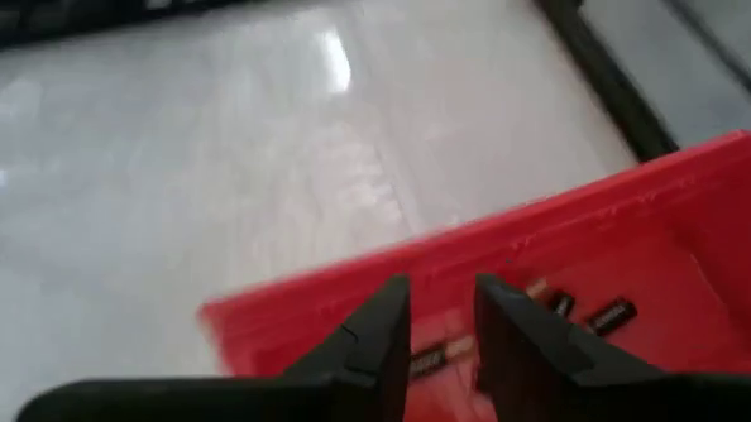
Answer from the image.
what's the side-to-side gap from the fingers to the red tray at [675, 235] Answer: right: 16.6 centimetres
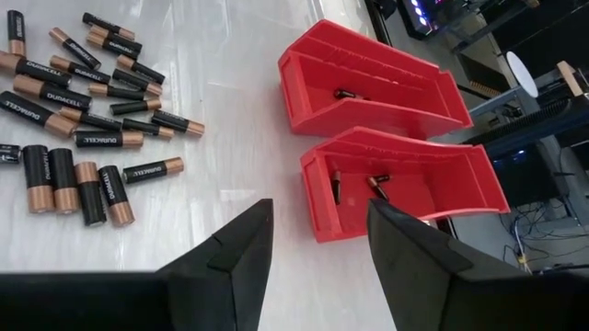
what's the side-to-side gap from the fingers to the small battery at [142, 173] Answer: left: 13.7 centimetres
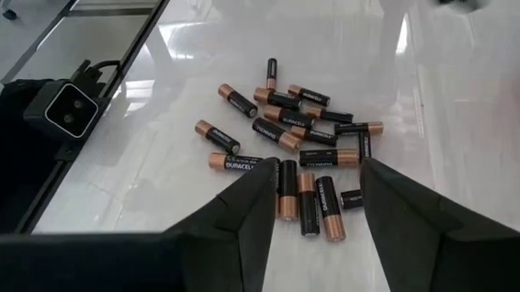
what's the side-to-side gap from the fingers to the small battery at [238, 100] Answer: left: 6.2 centimetres
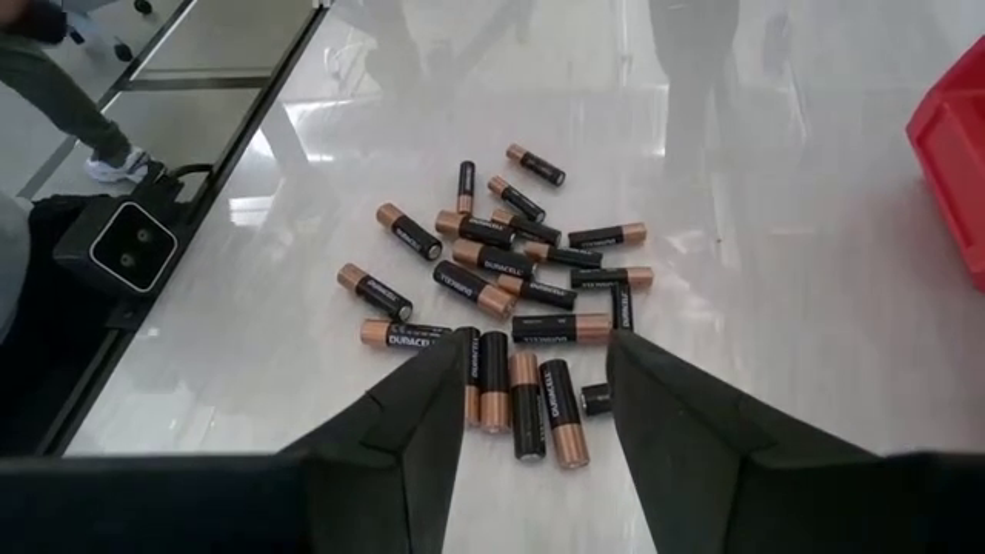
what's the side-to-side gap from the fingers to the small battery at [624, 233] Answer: right: 6.4 centimetres
